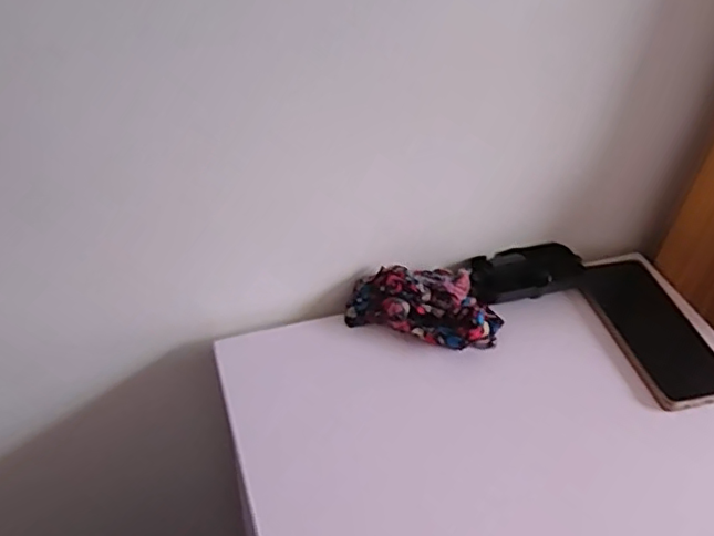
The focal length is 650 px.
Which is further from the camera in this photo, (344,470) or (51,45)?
(344,470)

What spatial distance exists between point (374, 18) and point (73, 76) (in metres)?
0.232

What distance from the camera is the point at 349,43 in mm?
495

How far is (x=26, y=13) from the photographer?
0.934ft

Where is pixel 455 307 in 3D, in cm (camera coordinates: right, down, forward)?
(8.5, 3.4, 55.4)

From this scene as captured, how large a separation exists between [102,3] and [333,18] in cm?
19.0

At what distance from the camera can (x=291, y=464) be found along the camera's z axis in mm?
530

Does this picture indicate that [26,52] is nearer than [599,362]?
Yes

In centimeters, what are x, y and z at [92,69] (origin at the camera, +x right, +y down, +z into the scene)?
(-14.4, -10.8, 35.9)

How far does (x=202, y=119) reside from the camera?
18.10 inches

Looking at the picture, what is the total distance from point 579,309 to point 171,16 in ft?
1.362

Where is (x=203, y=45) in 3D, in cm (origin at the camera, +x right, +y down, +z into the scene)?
(-9.8, -14.1, 41.7)

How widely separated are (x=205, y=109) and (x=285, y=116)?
0.070 metres

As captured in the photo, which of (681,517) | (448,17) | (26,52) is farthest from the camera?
(448,17)

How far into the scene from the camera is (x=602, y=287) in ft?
2.100

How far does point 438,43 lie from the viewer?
0.523 m

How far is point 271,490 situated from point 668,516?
11.86 inches

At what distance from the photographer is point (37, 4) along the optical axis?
11.42 inches

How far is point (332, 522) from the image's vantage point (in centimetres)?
51.6

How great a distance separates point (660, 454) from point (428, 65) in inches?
14.16

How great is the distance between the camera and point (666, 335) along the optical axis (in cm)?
62.9

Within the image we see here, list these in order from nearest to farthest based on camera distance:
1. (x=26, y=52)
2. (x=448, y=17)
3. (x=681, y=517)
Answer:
1. (x=26, y=52)
2. (x=681, y=517)
3. (x=448, y=17)

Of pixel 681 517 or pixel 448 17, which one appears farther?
pixel 448 17
